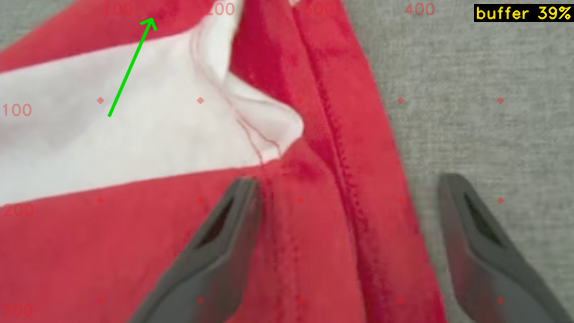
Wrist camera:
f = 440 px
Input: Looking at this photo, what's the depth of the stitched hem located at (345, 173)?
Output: 10.5 cm
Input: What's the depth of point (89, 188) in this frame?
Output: 12.0 cm
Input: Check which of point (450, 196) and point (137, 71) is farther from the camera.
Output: point (137, 71)
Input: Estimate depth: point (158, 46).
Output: 12.0 cm
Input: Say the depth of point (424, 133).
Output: 10.8 cm
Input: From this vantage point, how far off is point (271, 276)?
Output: 10.0 cm
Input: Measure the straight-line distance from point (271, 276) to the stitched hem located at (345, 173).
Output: 2.9 cm
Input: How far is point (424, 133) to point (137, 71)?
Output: 7.7 cm
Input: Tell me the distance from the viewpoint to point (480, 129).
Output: 10.5 cm
